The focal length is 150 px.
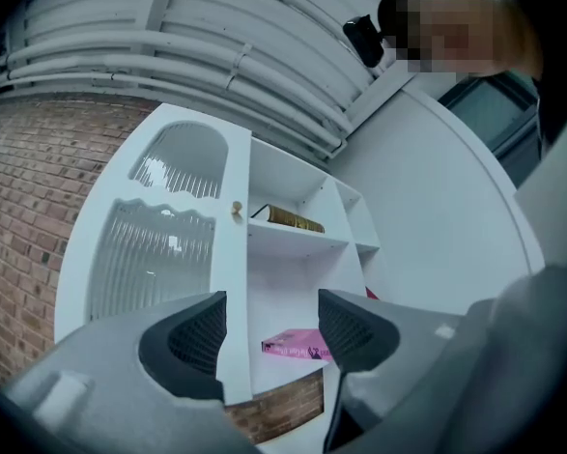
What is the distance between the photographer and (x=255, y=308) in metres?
0.459

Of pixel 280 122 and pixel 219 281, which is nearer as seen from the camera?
pixel 219 281

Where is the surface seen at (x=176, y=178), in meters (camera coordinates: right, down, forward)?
(-0.402, -0.181, 0.454)

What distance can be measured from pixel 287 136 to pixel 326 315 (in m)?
1.430

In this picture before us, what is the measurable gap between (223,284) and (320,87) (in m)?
1.592

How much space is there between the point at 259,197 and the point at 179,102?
0.956 meters

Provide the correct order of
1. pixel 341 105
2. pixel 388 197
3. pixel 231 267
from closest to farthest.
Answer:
pixel 231 267 < pixel 388 197 < pixel 341 105

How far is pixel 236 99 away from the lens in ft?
2.491

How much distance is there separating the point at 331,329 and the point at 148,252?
19.22 inches

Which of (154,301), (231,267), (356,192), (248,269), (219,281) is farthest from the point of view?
(356,192)

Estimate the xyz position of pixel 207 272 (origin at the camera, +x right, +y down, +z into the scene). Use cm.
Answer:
(-23.1, 14.2, 40.5)

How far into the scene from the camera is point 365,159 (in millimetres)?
1130

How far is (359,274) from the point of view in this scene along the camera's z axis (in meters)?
0.463

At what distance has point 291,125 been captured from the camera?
39.52 inches

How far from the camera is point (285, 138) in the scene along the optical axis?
1211 mm

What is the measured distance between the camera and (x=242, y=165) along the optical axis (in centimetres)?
33.6

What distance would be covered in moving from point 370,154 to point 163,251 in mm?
1517

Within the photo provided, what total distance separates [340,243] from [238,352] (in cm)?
44.2

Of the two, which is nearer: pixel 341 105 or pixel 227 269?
pixel 227 269

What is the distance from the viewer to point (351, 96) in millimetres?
1046

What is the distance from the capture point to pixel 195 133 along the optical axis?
330 millimetres

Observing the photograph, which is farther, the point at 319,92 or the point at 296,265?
the point at 319,92

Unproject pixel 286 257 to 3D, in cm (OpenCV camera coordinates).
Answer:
(1.2, 12.8, 60.5)
